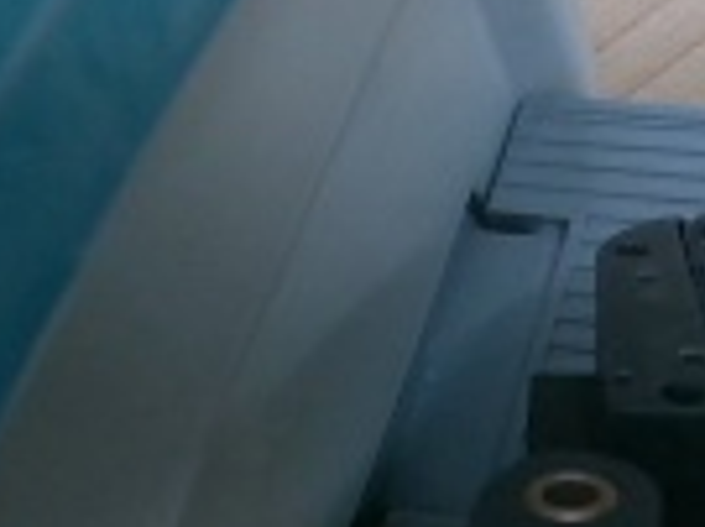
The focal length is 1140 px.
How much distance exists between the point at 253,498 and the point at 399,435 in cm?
2.4

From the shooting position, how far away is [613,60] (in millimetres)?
173

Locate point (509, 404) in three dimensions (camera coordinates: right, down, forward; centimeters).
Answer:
(1.4, 1.3, 10.2)

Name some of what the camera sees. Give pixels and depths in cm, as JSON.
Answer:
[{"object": "ribbed grey pedal", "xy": [650, 174], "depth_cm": 11.6}]

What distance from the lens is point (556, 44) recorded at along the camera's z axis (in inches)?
4.76

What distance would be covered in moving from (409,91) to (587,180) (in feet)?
0.070

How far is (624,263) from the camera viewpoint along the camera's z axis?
3.72 inches

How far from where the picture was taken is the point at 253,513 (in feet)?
0.278

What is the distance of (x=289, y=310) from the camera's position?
99 mm

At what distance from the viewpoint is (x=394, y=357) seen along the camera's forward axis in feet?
0.339

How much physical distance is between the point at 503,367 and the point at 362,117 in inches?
1.03

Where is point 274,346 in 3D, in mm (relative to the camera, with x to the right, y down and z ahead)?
(-6, 7, 98)

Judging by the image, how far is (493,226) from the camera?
0.393 feet

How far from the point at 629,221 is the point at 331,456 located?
0.039 m

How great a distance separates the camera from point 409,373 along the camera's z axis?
109mm
